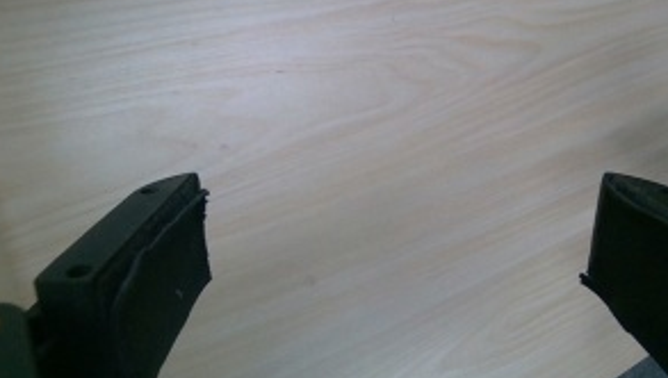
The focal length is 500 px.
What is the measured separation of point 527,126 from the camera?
12.92 inches

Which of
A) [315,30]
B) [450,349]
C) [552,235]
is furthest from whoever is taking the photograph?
[552,235]

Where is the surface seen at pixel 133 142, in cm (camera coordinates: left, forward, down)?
(9.7, 24.2, -2.3)

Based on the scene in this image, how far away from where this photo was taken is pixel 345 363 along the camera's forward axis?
0.911 feet

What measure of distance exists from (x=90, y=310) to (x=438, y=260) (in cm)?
25.5

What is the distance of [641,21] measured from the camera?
1.221 ft

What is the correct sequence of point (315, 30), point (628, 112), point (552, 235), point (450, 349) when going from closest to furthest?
1. point (315, 30)
2. point (450, 349)
3. point (552, 235)
4. point (628, 112)

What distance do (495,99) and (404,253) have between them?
0.394 feet

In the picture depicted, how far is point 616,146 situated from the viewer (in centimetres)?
35.7

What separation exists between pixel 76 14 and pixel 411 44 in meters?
0.18

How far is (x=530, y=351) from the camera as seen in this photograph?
1.056 feet

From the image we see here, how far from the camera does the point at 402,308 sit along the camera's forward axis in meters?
0.29

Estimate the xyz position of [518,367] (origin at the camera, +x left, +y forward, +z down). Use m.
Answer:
(-0.119, 0.318, 0.115)

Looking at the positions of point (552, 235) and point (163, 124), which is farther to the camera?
point (552, 235)

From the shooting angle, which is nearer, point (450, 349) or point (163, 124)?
point (163, 124)

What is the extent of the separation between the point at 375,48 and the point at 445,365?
0.638 feet

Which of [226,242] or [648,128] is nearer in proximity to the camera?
[226,242]

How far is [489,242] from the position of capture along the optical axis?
314 mm

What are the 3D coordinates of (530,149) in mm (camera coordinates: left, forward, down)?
(-132, 328, -27)

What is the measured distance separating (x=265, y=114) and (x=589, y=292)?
0.25 m

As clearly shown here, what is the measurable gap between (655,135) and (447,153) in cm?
19.1

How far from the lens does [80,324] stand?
2.62 inches

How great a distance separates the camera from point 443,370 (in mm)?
299
